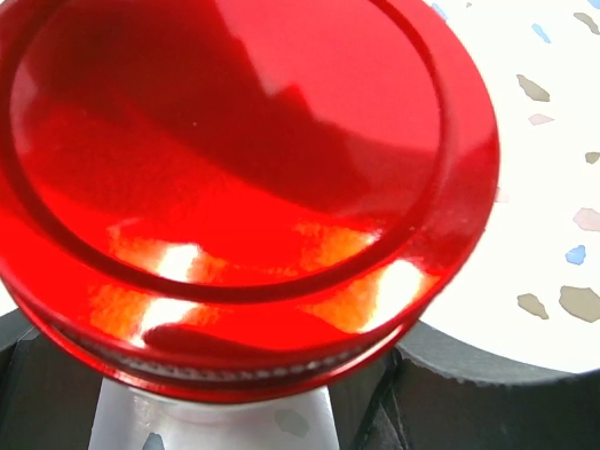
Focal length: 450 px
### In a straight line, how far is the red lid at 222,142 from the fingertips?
Roughly 10.2 cm

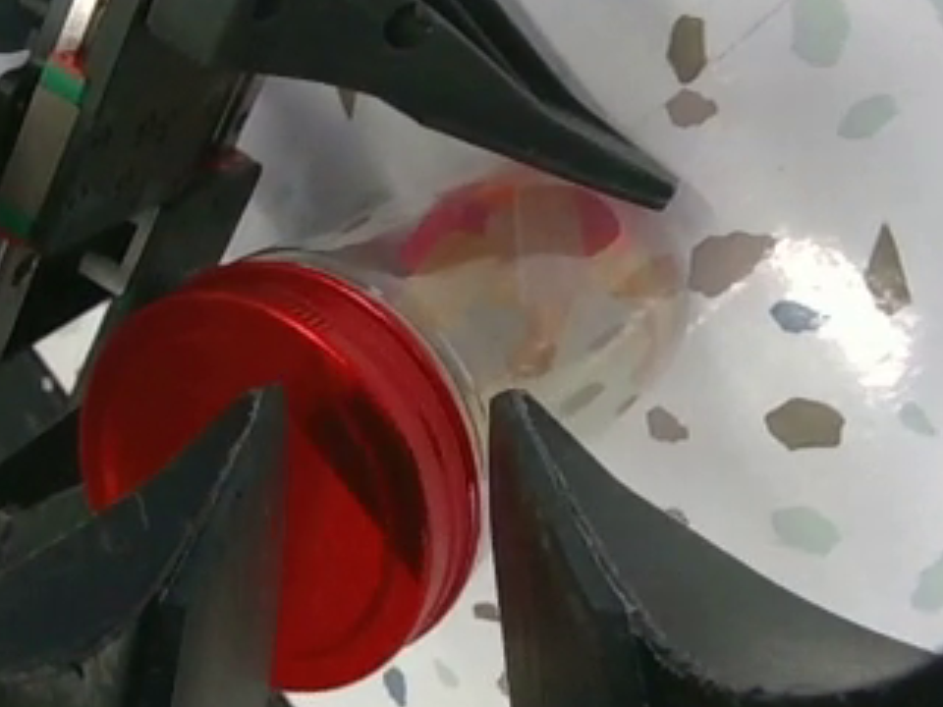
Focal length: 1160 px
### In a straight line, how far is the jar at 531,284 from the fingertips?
Roughly 6.5 cm

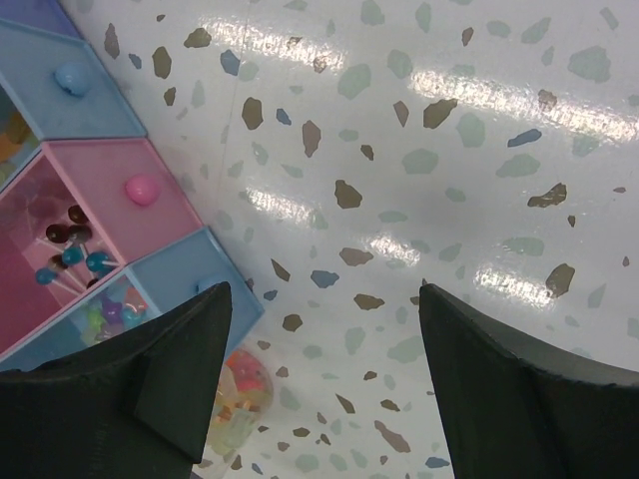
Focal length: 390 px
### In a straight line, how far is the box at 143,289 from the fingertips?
Roughly 11.0 cm

